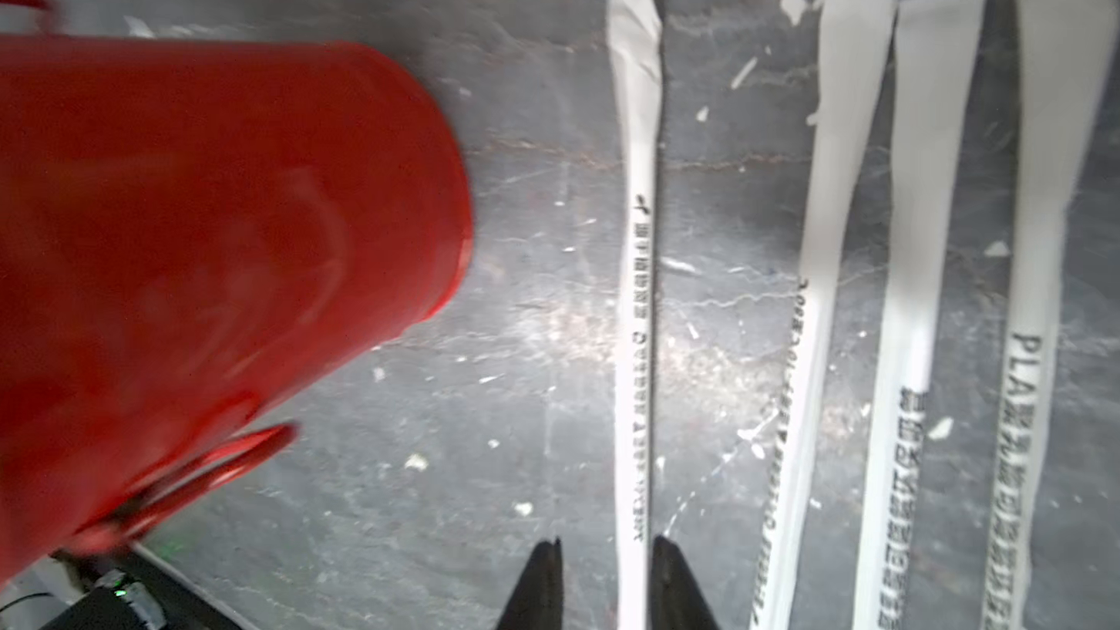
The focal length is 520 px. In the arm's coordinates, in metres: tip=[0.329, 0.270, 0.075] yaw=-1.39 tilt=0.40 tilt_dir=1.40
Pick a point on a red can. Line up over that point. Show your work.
Red can: at (184, 218)
Going straight down, the gripper lands at: (698, 380)
Offset right in the picture ≈ -0.079 m
Offset up in the picture ≈ 0.056 m
Picture right, in the arm's axes = (cos(yaw), sin(yaw)) = (cos(-1.39), sin(-1.39)) = (0.180, -0.984)
Picture up, in the arm's axes = (-sin(yaw), cos(yaw)) = (0.984, 0.180)
Move = offset right · picture right + offset up · picture up = -0.079 · (0.180, -0.984) + 0.056 · (0.984, 0.180) = (0.041, 0.088) m
Target = tip + move = (0.329, 0.270) + (0.041, 0.088) = (0.370, 0.358) m
Length of the move = √(0.041² + 0.088²) = 0.097 m
Lined up to begin with (within 0.02 m)? 0.097 ≥ 0.02, so no
